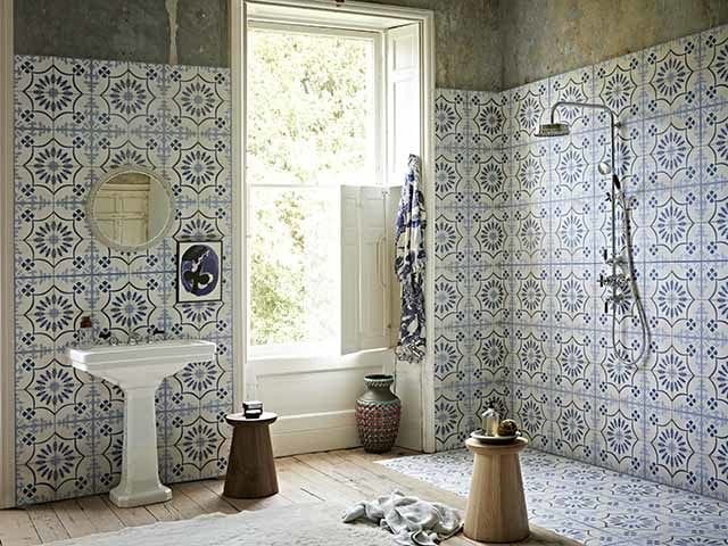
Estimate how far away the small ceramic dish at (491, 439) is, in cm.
452.3
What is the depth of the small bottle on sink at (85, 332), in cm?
539.8
